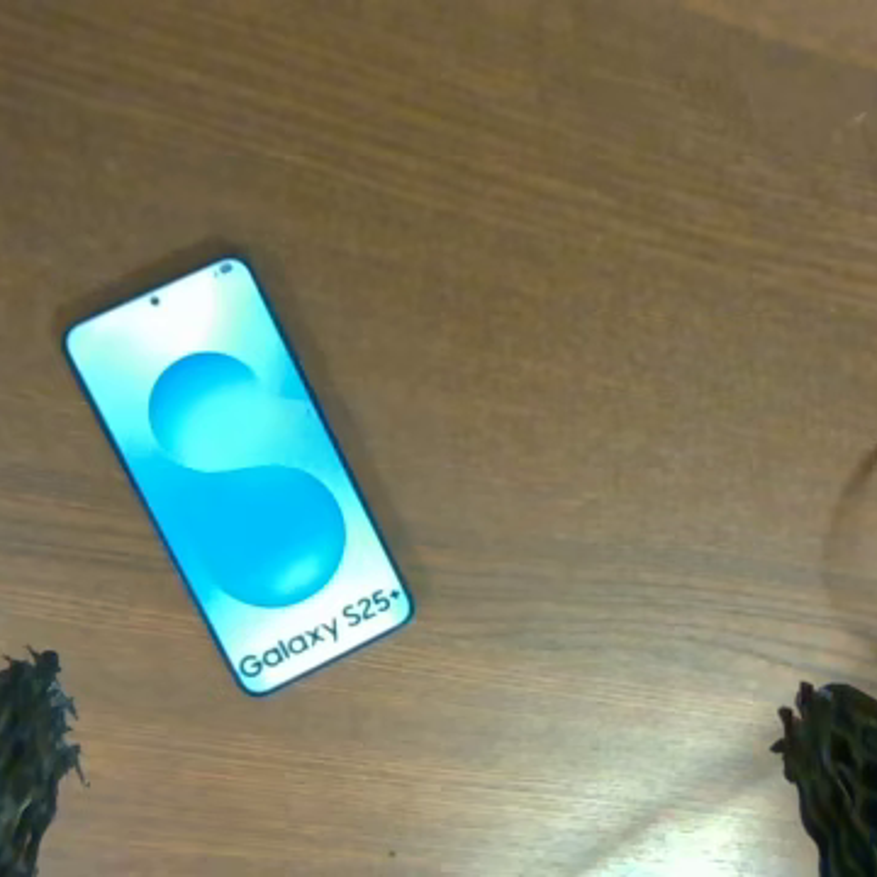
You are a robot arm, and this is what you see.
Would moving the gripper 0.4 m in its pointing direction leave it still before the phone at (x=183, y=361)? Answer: No
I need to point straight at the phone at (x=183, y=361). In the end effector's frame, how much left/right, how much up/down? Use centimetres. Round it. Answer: It's 10 cm left and 3 cm down in the gripper's frame.
